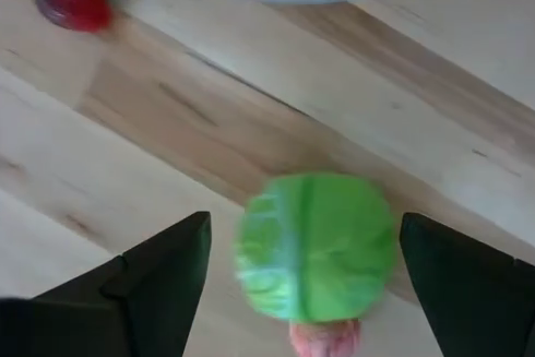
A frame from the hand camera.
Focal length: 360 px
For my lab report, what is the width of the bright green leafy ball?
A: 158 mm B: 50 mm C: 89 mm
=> B
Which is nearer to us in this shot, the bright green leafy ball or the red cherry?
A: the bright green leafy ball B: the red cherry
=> A
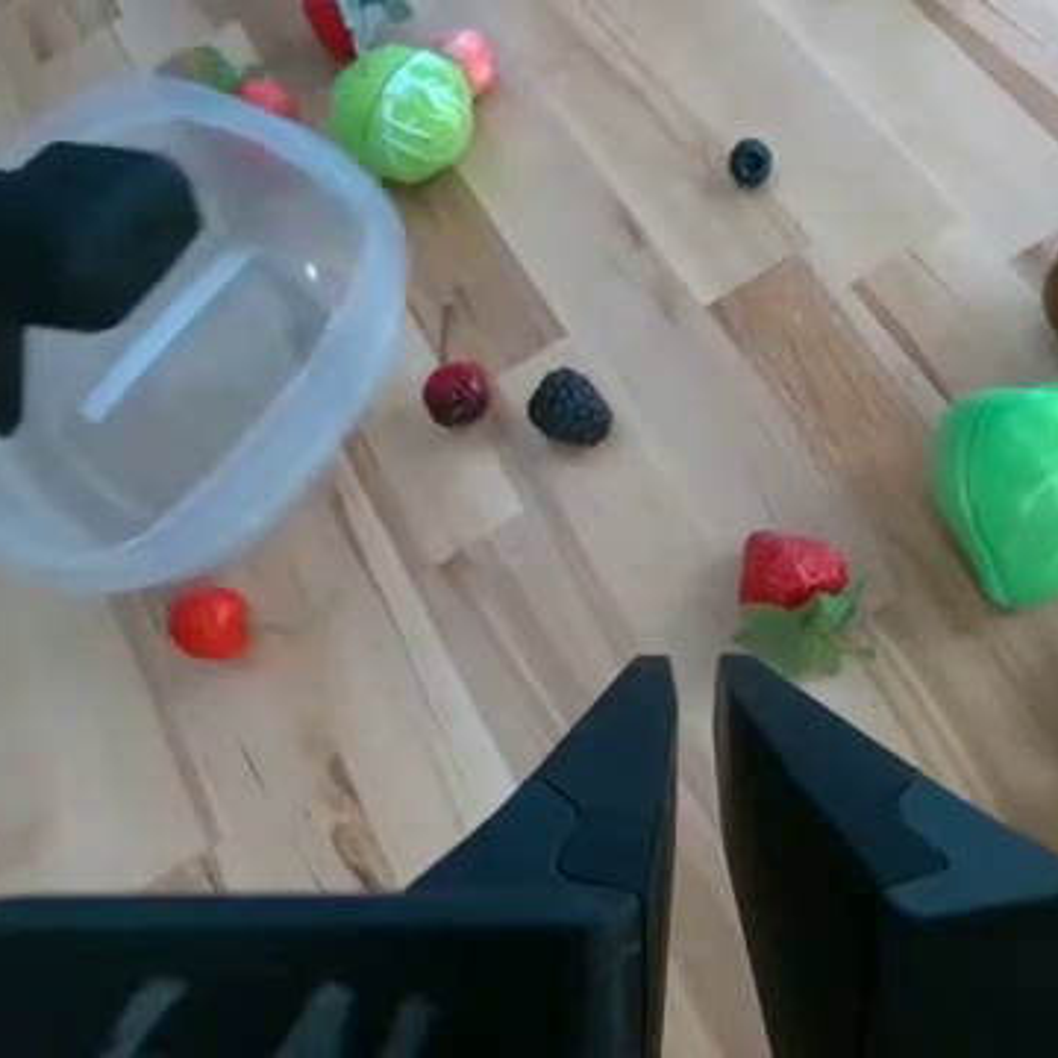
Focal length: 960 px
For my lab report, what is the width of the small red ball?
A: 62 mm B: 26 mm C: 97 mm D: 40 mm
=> B
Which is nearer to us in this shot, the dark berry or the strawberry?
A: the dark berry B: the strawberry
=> B
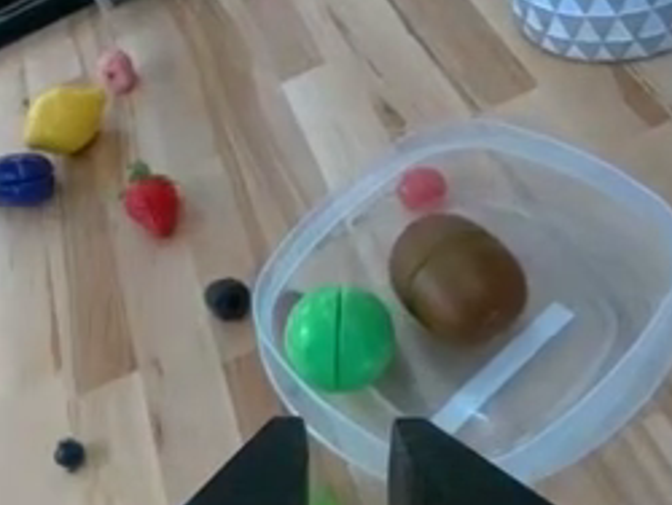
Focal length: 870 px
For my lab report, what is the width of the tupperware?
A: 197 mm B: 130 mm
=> A
